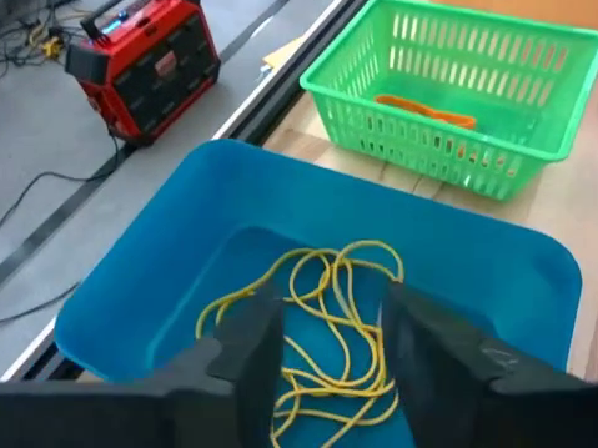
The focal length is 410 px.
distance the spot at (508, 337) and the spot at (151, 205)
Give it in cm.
about 18.5 centimeters

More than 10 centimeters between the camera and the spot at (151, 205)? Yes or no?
yes

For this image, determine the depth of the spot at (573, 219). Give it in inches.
about 9.3 inches

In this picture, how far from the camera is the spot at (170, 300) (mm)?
about 228 millimeters

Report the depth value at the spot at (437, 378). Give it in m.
about 0.073 meters

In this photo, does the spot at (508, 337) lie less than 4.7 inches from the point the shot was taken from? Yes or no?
no

